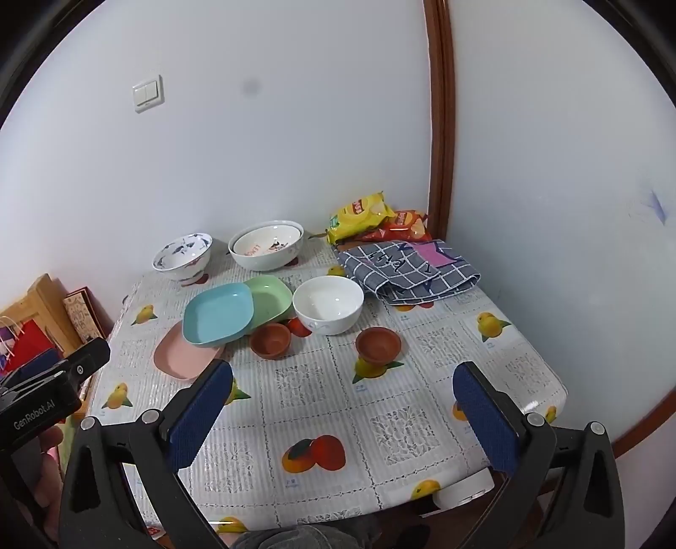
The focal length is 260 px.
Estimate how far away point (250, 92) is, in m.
0.48
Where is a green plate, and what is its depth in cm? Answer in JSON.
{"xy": [271, 294], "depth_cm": 55.0}
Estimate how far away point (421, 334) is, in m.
0.45
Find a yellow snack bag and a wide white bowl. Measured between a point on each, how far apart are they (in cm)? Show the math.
Yellow snack bag: pixel (364, 214), depth ≈ 64.0 cm
Wide white bowl: pixel (193, 246), depth ≈ 65.4 cm
Offset in the image plane ≈ 48.8 cm
Depth offset = 65.4 - 64.0 = 1.4 cm
Straight-line distance = √(offset in the image plane² + depth offset²) = √(48.8² + 1.4²) = 48.8 cm
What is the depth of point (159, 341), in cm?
44.1
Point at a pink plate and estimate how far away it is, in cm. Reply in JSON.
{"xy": [179, 359], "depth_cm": 40.7}
